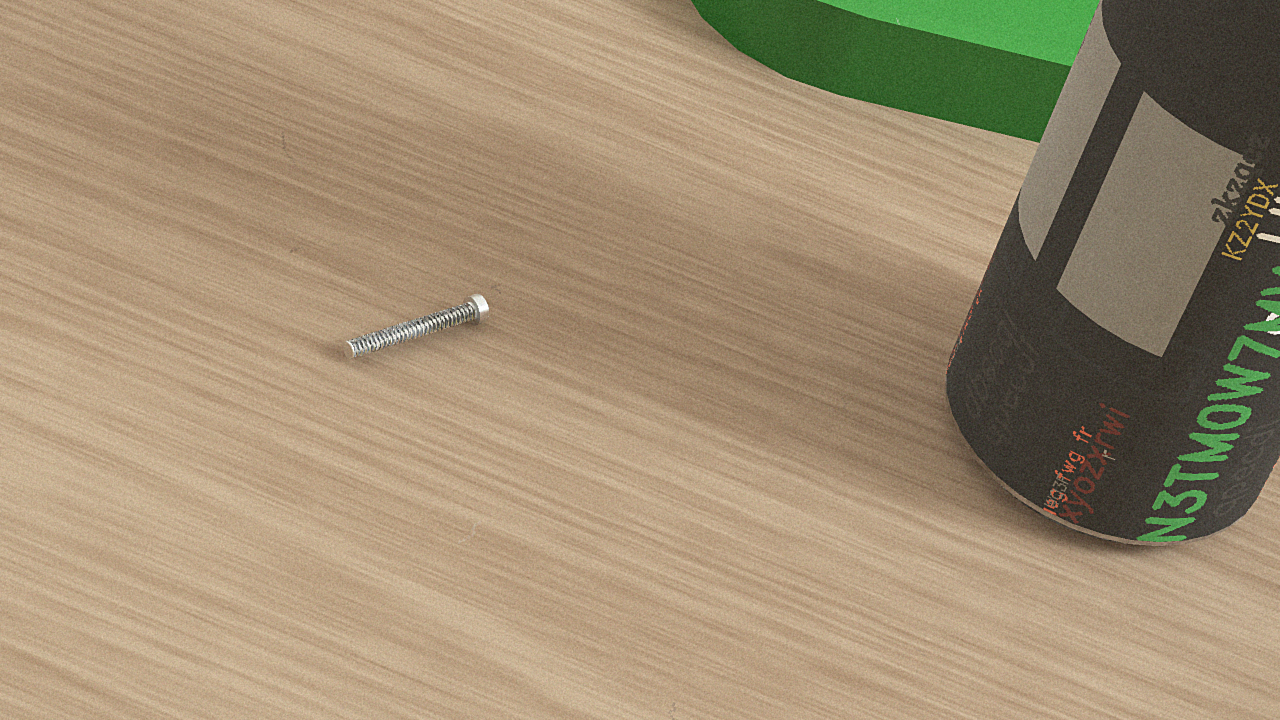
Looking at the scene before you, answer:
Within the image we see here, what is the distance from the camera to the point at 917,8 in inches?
22.15

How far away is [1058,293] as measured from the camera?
45.1 cm

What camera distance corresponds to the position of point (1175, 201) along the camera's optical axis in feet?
1.410

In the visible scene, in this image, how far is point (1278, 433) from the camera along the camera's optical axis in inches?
18.27

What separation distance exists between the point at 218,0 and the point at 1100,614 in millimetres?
181

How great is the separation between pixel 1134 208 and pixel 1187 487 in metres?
0.051

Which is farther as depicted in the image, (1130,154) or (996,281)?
(996,281)

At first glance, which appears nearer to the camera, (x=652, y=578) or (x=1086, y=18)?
(x=652, y=578)

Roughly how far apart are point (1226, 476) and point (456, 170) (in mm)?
134

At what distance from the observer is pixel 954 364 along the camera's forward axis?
1.587ft

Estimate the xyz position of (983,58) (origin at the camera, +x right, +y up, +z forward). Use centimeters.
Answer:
(6.0, 5.2, 53.5)

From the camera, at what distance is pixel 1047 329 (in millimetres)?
455

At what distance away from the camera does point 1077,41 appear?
56.7cm

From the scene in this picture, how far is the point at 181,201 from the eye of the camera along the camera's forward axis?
18.99 inches

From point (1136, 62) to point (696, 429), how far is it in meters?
0.092

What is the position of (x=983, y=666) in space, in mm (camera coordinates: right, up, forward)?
(50, -45, 451)

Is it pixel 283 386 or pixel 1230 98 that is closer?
pixel 1230 98
